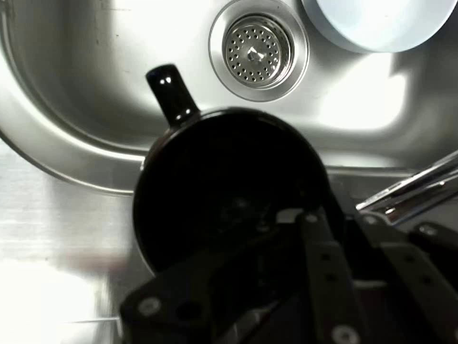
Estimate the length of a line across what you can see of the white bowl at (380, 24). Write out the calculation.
True size ≈ 13.6 cm
Edges: (315, 26), (441, 26)
Size in pixels = 441 - 315 = 126 px
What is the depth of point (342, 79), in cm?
45.0
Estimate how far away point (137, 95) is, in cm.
38.8
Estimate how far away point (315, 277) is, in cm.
8.9
